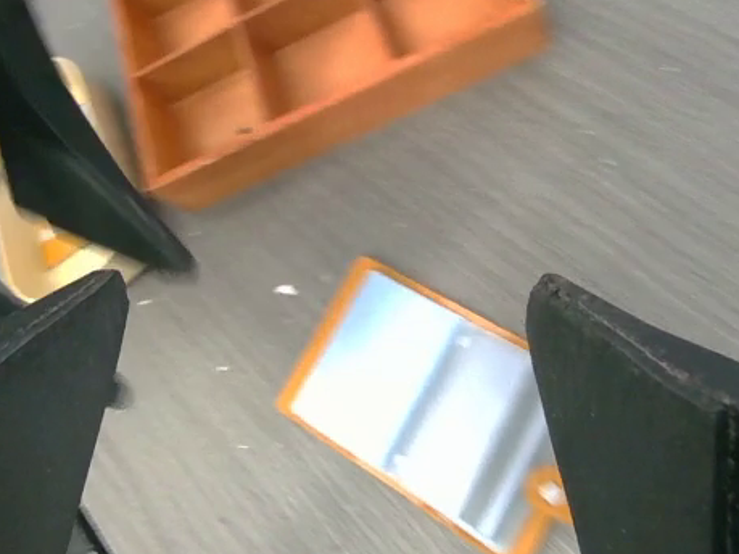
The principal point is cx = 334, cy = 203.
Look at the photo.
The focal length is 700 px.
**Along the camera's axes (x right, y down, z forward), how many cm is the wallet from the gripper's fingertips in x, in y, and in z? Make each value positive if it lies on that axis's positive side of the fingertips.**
(5.6, 9.1, 22.6)

